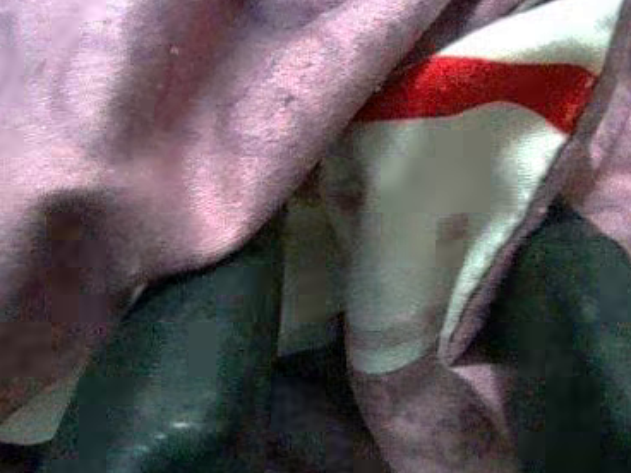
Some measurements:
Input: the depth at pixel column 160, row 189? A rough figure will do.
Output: Roughly 7 centimetres
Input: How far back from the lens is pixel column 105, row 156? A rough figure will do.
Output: Roughly 7 centimetres
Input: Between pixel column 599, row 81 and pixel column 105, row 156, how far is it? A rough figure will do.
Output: Roughly 5 centimetres
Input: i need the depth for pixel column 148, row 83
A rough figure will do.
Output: Roughly 7 centimetres
